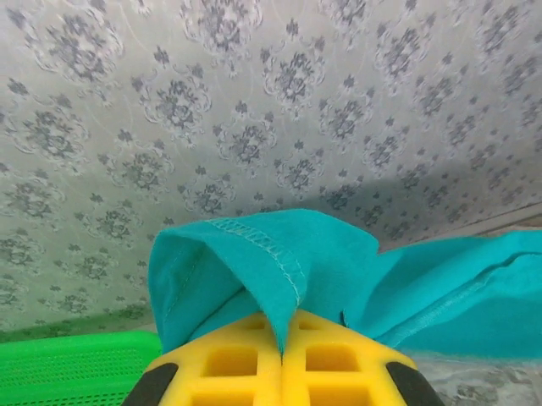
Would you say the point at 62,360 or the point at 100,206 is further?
the point at 62,360

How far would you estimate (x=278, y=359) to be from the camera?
0.210 ft

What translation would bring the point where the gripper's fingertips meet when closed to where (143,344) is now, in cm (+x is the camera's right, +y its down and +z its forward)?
(-17.1, 14.8, 33.4)

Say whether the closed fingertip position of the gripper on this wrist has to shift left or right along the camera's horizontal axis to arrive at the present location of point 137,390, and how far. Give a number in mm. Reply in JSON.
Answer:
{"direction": "left", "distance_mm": 24}

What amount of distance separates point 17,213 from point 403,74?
1.430ft

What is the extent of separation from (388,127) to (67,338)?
49.7cm

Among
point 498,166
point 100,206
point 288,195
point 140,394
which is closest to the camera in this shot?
point 140,394

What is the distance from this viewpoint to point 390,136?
417 mm

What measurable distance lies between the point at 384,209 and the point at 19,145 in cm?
46.5

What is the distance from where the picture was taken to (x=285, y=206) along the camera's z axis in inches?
17.87

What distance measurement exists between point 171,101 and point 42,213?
7.53 inches

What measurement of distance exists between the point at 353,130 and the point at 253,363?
358mm

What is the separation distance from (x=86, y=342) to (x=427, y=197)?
53.8 centimetres

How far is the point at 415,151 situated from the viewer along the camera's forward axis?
0.450 metres

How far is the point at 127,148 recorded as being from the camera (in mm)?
328

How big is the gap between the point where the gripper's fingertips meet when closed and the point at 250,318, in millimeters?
14

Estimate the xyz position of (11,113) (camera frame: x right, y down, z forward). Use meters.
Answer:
(-0.221, -0.075, 0.275)

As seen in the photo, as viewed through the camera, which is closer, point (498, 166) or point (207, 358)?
point (207, 358)

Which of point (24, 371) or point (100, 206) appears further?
point (24, 371)

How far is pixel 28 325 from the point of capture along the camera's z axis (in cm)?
47.6

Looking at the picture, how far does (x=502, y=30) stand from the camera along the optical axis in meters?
0.353

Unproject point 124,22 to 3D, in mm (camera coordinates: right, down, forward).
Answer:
(-116, -140, 253)

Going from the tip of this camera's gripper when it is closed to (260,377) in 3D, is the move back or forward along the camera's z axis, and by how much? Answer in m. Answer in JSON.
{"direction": "back", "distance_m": 0.035}

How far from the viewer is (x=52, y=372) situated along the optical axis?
0.461 m

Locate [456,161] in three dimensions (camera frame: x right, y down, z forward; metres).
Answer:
(0.270, -0.062, 0.491)

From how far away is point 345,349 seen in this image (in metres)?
0.069

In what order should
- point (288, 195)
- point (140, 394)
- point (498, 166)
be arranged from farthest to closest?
point (498, 166) > point (288, 195) > point (140, 394)
